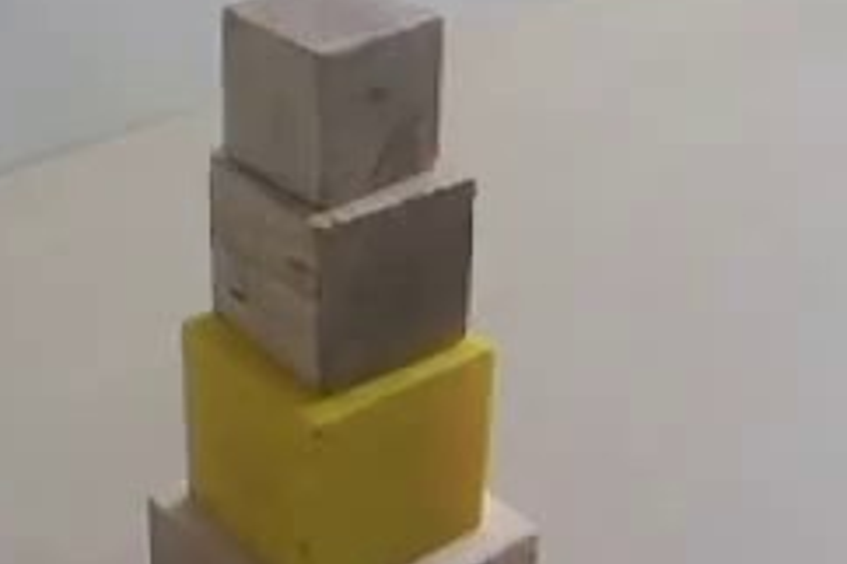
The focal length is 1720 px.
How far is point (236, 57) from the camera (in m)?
0.42
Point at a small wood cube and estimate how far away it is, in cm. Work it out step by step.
Location: (327, 61)
Endpoints: (225, 89), (439, 89)
Span in pixels = 439 - 225 = 214 px
True span ~ 5.2 cm
Depth = focal length * true span / span in pixels = 1720 * 5.2 / 214 = 41.8 cm
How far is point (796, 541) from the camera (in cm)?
59.1
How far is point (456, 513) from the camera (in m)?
0.47
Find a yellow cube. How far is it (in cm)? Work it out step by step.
Location: (334, 488)
Endpoints: (189, 457), (485, 477)
Span in pixels = sqrt((485 - 189)**2 + (477 - 457)**2) = 297 px
True span ~ 8.1 cm
Depth = focal length * true span / span in pixels = 1720 * 8.1 / 297 = 46.9 cm
